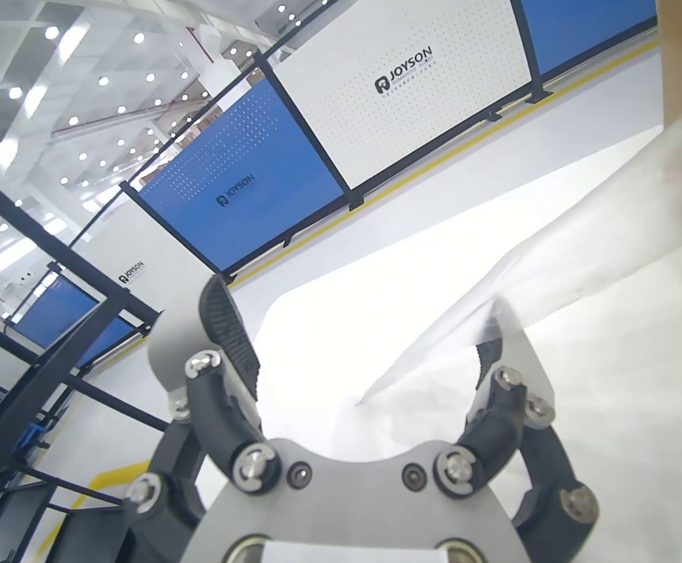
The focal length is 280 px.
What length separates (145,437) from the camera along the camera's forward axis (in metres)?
1.38

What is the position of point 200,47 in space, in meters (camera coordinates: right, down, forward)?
(-2.255, -3.739, 4.271)

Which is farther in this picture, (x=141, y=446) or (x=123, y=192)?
(x=123, y=192)

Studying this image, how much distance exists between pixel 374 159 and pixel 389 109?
1.115 feet

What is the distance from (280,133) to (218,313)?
2.11 metres

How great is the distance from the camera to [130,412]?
61.4 cm

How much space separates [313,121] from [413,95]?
2.282 ft

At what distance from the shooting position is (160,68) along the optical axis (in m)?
4.85

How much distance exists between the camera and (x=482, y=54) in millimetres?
1617

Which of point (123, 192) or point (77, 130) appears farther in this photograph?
point (77, 130)

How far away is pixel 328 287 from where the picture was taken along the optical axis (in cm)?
35.1

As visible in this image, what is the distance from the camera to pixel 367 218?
1.92 meters

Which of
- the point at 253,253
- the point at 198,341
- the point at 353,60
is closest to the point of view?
the point at 198,341

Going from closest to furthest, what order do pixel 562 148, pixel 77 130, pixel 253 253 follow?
1. pixel 562 148
2. pixel 253 253
3. pixel 77 130

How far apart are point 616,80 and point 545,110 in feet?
1.32

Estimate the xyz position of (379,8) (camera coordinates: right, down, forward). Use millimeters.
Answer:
(219, -1605, 1524)

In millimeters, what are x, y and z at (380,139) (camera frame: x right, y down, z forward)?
(284, -1030, 1965)

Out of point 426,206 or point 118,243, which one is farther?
point 118,243

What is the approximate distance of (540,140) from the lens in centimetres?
138.2

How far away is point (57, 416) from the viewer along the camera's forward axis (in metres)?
2.35

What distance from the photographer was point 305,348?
29.4cm

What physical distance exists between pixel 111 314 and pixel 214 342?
1.419 ft

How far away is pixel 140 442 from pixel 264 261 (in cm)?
153.0
